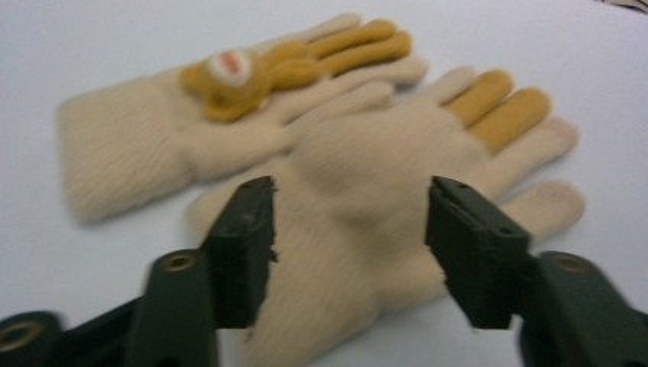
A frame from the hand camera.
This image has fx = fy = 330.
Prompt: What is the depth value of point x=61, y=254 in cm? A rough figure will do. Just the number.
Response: 15

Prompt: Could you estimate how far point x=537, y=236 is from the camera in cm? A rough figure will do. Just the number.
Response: 15

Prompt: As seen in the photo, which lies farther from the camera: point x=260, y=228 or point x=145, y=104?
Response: point x=145, y=104

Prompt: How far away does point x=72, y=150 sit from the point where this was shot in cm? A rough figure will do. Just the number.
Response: 16

